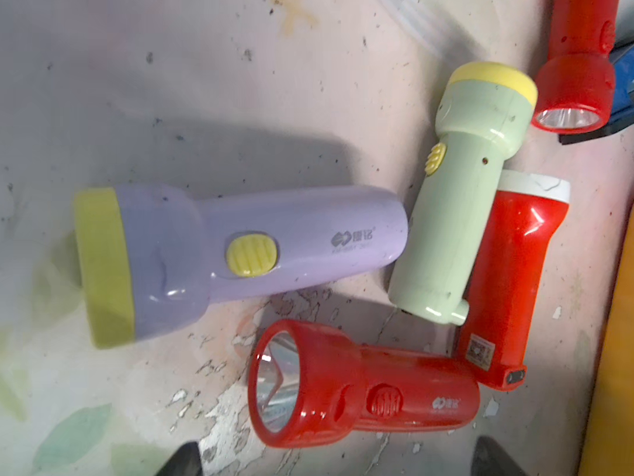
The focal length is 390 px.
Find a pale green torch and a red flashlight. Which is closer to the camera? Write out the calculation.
Pale green torch: at (488, 102), depth: about 18.8 cm
Red flashlight: at (328, 387), depth: about 14.5 cm
Compare the depths: 14.5 < 18.8
Closer: red flashlight
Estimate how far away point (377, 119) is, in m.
0.201
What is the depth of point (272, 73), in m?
0.168
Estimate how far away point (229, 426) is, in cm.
17.2
